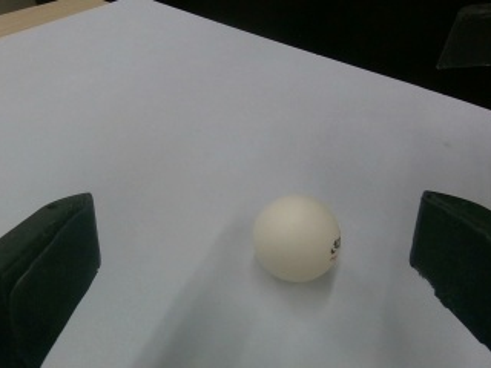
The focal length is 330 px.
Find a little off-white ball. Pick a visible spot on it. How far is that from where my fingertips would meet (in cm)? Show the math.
Where the fingertips would meet: at (249, 206), depth ~ 11.4 cm
Little off-white ball: at (296, 233), depth ~ 14.1 cm
Forward = object depth - fingertip depth = 14.1 - 11.4 = 2.7 cm
Right of the fingertips ~ 2.2 cm
Down from the fingertips ~ 1.4 cm
Distance = sqrt(forward**2 + right**2 + down**2) = sqrt(2.7**2 + 2.2**2 + 1.4**2) = 3.8 cm
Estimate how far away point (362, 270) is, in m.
0.174
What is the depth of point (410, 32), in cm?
59.4
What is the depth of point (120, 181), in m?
0.201
